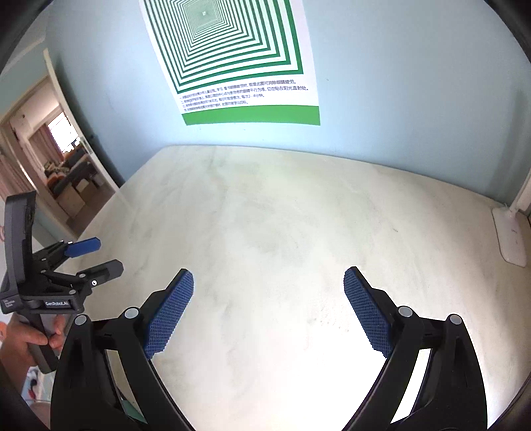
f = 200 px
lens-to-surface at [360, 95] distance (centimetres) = 33.5
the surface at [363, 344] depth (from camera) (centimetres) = 19.5
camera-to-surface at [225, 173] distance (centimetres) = 48.6
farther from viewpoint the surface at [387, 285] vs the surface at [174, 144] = surface at [174, 144]
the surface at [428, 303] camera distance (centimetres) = 19.8
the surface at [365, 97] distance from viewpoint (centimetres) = 33.3
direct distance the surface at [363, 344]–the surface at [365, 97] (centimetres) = 43.9
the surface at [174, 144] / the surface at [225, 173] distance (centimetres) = 40.9
